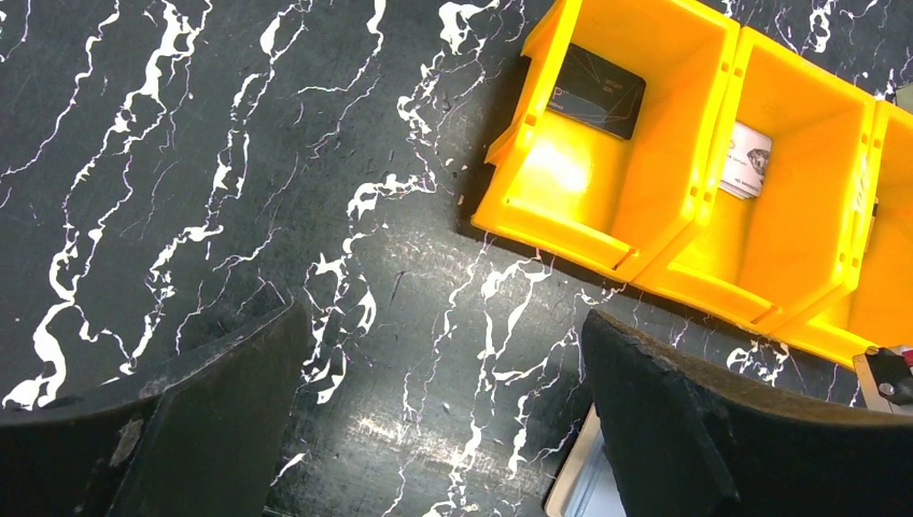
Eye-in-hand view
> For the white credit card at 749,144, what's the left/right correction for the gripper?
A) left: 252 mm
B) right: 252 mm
B
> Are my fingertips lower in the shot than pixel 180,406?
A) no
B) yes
A
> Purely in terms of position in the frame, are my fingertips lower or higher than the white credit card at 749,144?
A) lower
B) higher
A
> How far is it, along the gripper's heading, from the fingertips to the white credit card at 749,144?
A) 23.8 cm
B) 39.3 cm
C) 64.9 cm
A
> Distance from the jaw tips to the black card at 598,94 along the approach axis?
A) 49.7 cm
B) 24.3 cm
B
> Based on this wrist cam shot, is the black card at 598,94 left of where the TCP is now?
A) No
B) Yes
A
